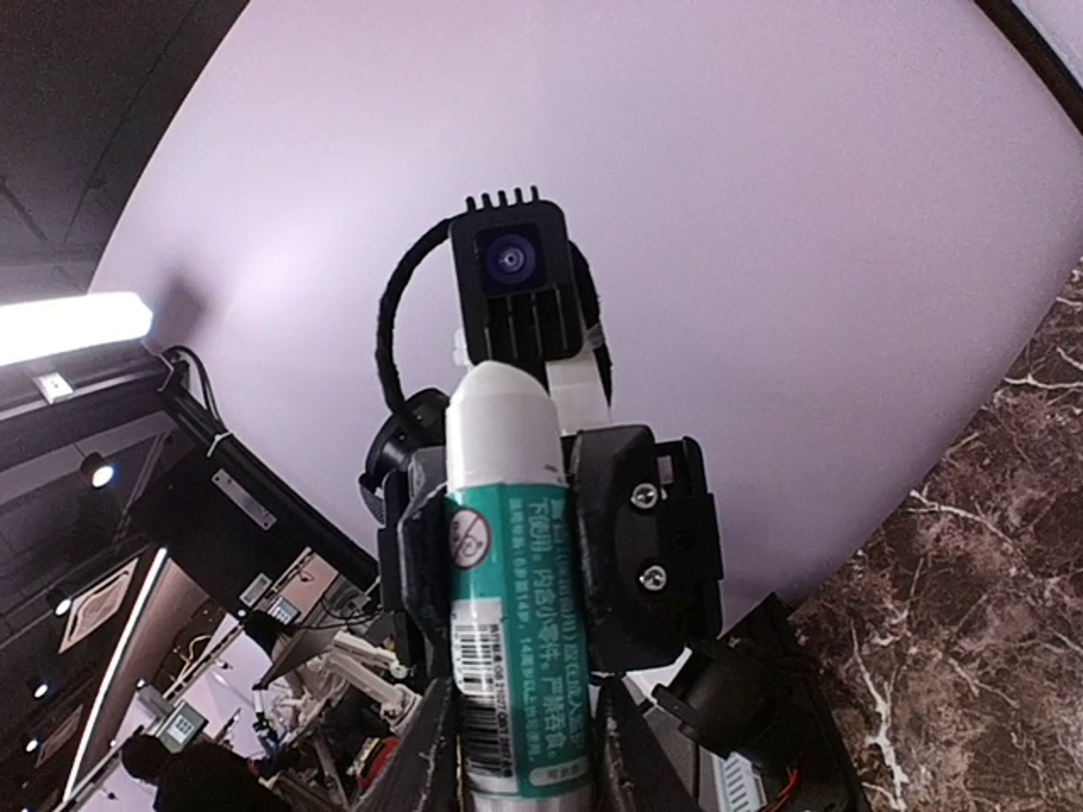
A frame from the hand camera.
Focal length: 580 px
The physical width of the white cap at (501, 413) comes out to 0.7 in.
